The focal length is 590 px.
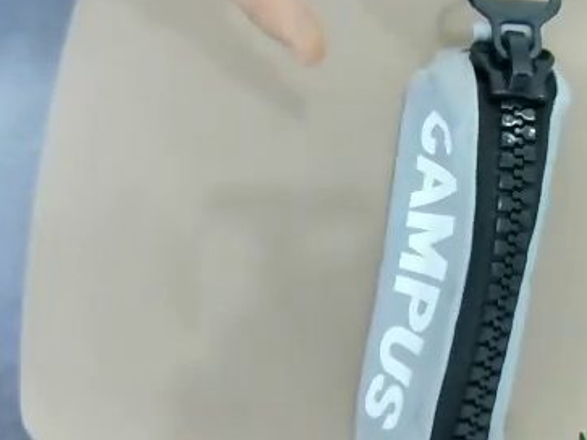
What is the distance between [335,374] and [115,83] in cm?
20.1

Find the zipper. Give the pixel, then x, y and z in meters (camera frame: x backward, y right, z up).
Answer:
[495,269], at (-0.199, 0.072, -0.017)

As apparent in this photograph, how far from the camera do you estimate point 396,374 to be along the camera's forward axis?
0.257 meters

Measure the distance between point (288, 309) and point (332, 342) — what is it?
2.9 cm

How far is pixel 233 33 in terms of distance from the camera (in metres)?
0.304

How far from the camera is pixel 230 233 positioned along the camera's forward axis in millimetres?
309

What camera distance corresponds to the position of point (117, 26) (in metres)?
0.312

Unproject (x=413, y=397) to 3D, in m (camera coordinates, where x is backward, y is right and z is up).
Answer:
(-0.235, 0.050, -0.074)

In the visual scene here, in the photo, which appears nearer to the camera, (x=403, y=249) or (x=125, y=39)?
(x=403, y=249)

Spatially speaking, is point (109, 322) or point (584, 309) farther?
point (109, 322)

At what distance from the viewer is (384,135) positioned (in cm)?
29.7

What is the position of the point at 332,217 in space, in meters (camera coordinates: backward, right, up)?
(-0.302, 0.020, 0.001)

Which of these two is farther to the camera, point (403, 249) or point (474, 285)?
point (403, 249)

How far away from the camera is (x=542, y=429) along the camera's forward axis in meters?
0.292

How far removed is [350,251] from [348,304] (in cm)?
2.8

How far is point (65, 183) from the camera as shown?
320 millimetres

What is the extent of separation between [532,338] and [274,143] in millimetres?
172

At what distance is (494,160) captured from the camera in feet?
0.667
